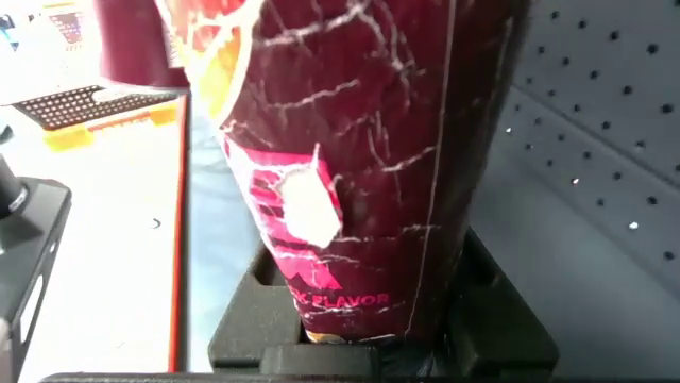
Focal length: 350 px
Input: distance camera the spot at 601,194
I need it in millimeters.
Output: It's about 218 millimeters away.
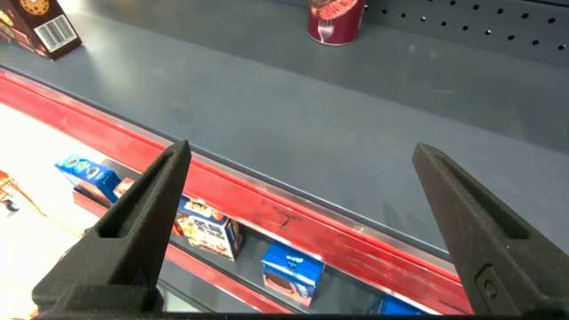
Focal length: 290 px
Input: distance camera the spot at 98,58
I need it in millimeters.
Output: It's about 344 millimeters away.
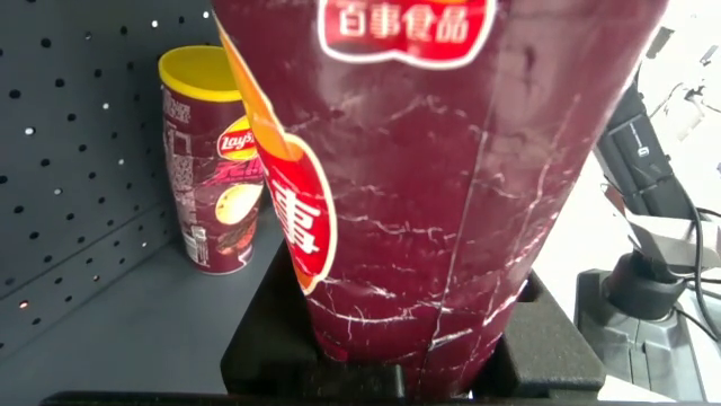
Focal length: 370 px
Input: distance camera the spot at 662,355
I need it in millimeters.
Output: It's about 459 millimeters away.
